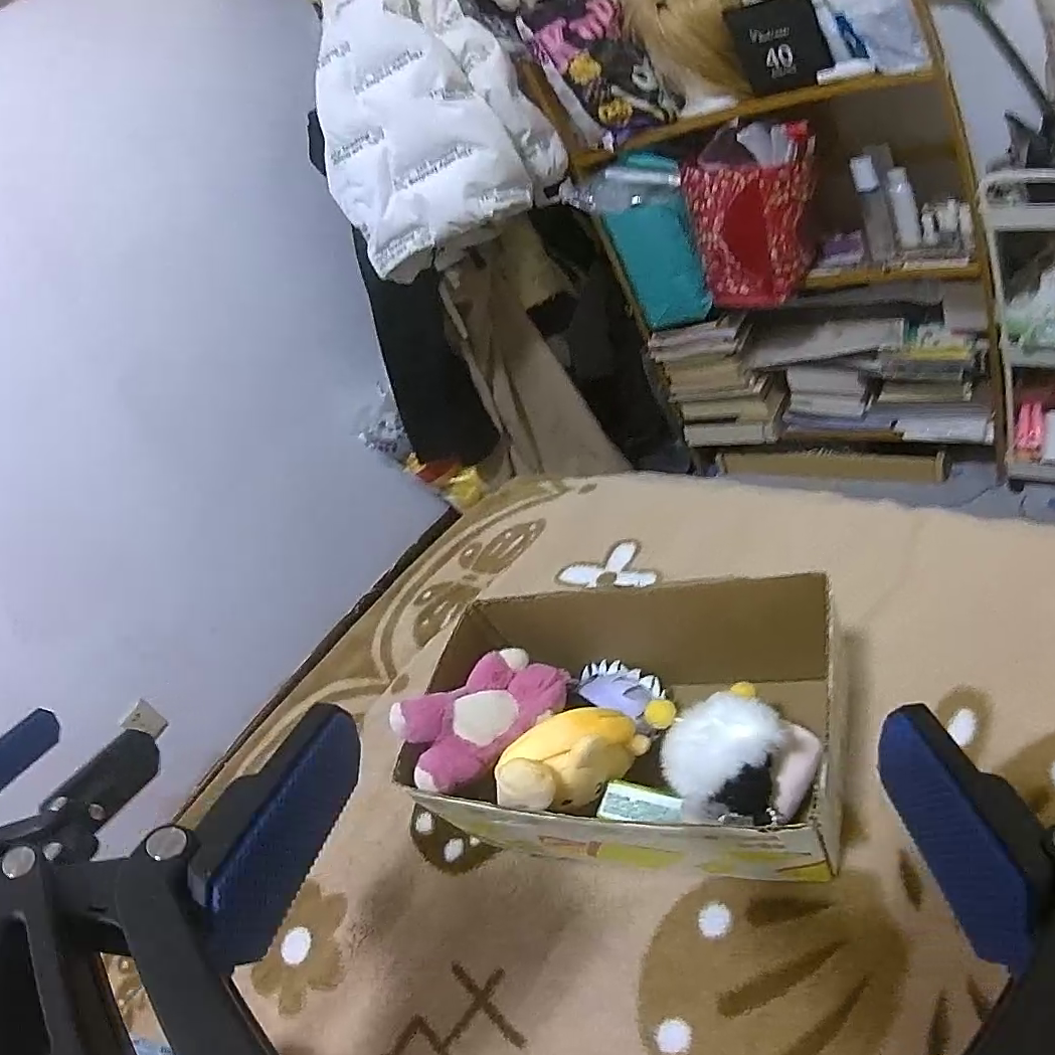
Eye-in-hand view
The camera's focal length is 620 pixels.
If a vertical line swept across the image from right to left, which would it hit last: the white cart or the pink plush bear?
the pink plush bear
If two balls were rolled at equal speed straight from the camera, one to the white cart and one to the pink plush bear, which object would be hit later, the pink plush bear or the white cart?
the white cart
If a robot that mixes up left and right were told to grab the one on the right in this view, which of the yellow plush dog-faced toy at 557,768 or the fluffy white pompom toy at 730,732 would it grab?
the yellow plush dog-faced toy
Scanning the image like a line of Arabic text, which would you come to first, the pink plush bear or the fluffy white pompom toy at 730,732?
the fluffy white pompom toy
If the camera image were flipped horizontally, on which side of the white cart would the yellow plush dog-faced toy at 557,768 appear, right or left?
right
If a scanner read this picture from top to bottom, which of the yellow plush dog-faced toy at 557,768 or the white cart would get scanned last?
the yellow plush dog-faced toy
